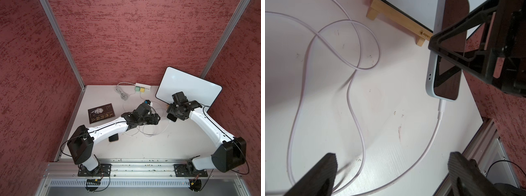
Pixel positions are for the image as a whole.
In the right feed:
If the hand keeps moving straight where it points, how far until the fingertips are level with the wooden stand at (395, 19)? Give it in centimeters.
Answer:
around 27.6 cm
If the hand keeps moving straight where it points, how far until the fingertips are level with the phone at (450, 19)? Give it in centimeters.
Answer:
around 13.8 cm
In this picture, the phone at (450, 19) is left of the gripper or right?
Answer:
right
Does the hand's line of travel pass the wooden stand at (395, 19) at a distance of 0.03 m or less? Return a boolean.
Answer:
false
